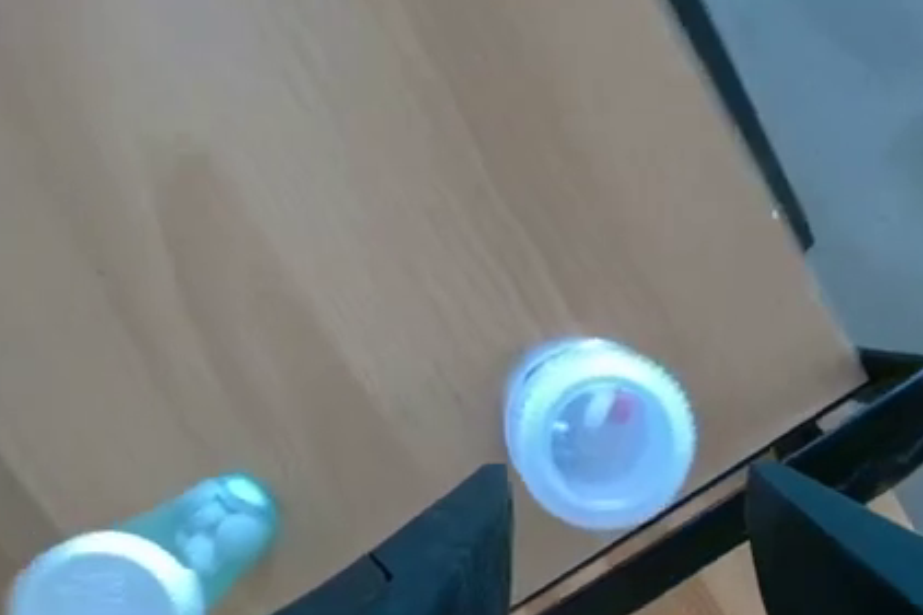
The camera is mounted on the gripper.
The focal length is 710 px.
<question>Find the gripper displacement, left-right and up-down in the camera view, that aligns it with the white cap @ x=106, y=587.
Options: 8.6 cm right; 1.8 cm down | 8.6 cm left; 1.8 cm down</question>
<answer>8.6 cm left; 1.8 cm down</answer>
